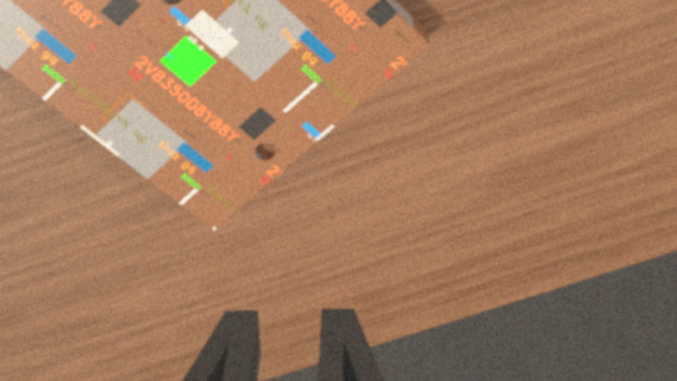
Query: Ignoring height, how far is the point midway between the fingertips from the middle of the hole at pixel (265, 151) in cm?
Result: 6 cm
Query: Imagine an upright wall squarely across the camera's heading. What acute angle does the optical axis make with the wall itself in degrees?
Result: 33 degrees
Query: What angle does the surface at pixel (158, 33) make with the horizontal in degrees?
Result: 0 degrees
